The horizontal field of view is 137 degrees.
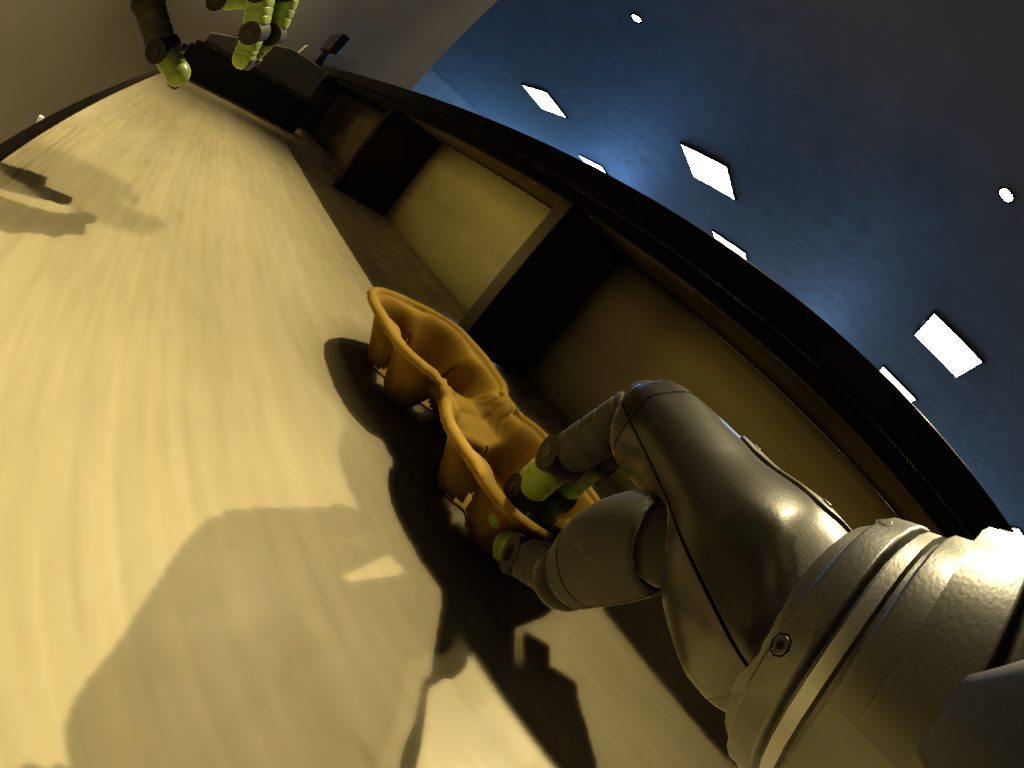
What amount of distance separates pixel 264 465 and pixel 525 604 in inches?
5.23

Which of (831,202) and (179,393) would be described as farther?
(831,202)

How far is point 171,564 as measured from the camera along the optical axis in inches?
3.41

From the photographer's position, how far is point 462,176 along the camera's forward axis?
2.250ft

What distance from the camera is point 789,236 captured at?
134.27 inches

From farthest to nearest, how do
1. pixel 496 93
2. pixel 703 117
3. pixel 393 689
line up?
pixel 496 93
pixel 703 117
pixel 393 689

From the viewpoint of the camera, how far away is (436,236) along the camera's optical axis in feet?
2.25

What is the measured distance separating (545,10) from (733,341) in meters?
4.06

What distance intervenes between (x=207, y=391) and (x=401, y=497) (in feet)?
0.33

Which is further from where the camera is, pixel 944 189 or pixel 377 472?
pixel 944 189

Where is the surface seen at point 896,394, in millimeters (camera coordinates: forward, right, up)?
(195, 246, -7)

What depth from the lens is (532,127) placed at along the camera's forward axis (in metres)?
6.84

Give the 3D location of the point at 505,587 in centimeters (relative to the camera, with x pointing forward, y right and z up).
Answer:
(18.7, -0.3, -9.7)

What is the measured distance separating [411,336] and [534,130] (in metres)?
8.13

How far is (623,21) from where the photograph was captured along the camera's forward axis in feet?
7.52

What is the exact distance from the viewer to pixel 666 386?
0.13 metres

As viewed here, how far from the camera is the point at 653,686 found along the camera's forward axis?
0.19m

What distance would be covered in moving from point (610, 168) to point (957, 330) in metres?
5.36

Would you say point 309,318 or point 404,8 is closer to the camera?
point 309,318

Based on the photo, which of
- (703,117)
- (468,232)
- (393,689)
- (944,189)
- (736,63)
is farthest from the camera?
(703,117)

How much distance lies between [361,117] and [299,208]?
2.687ft

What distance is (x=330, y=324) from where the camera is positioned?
277 millimetres

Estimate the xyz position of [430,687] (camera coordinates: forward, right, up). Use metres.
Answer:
(0.116, -0.027, -0.101)
